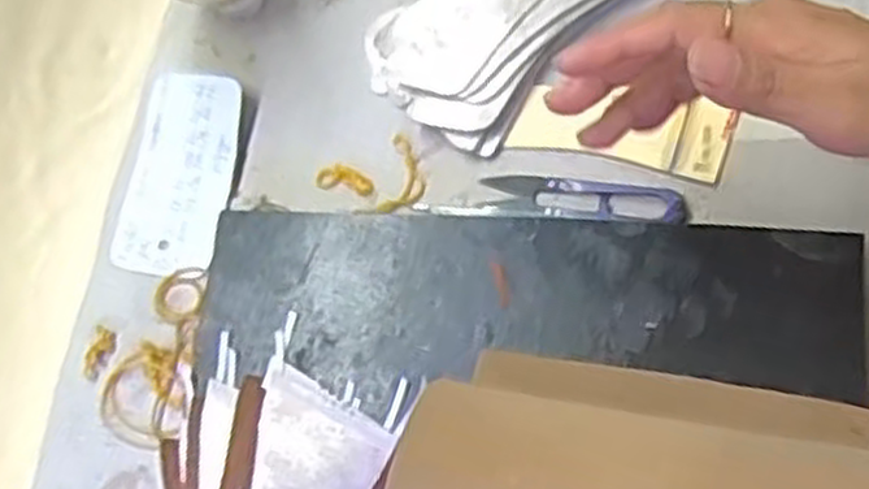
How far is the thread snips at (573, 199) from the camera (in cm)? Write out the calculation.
Edges: (488, 191), (688, 211)
Real size ≈ 9.9 cm
Apparent size = √((688 − 488)² + (211 − 191)²) = 201 px
Focal length ≈ 980 px
Distance = focal length × real size ÷ apparent size = 980 × 9.9 ÷ 201 = 48.3 cm
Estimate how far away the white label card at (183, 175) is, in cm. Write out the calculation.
Edges: (209, 73), (154, 279)
Real size ≈ 10.6 cm
Apparent size = √((209 − 154)² + (279 − 73)²) = 213 px
Distance = focal length × real size ÷ apparent size = 980 × 10.6 ÷ 213 = 48.8 cm
